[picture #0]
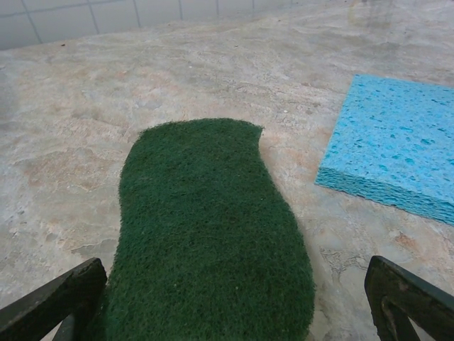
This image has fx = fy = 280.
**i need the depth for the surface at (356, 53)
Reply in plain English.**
I'd estimate 28.2 cm.

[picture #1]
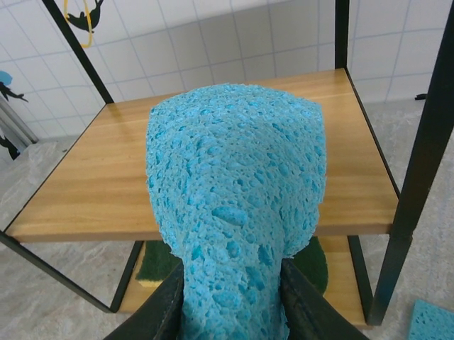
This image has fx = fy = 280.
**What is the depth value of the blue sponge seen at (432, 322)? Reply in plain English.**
I'd estimate 24.9 cm.

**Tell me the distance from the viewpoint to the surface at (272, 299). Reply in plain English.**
7.4 cm, roughly.

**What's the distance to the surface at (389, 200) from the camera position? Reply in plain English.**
About 16.5 cm from the camera.

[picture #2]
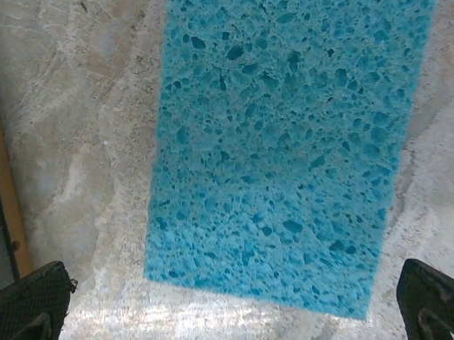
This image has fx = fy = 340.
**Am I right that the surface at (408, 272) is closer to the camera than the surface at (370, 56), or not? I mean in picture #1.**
Yes.

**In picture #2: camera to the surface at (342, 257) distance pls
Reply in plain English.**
Its depth is about 12.4 cm.

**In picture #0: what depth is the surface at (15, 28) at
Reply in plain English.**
Approximately 37.7 cm.

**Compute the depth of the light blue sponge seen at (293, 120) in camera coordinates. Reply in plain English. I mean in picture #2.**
Estimated at 11.6 cm.

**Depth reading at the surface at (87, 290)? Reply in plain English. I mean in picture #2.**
The surface at (87, 290) sits about 14.1 cm away.

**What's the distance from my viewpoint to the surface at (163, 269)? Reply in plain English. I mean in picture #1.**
Somewhere near 32.6 cm.

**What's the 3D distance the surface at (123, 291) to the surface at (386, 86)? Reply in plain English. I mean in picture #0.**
~20.7 cm

